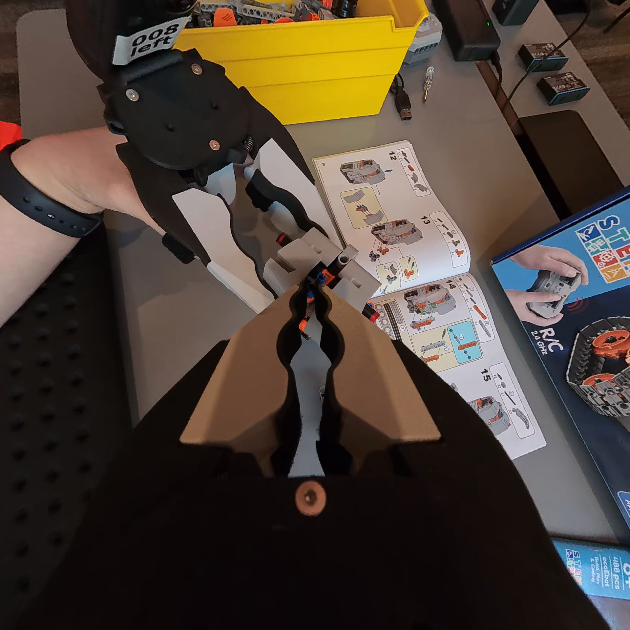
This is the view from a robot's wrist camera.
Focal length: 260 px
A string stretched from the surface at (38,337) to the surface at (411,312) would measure 33.1cm.
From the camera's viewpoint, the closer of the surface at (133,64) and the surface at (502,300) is the surface at (133,64).
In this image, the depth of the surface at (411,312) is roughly 26.8cm.
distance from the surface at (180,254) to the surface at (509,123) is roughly 47.2cm
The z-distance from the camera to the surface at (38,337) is 21.9cm.
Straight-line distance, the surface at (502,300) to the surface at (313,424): 24.2cm.
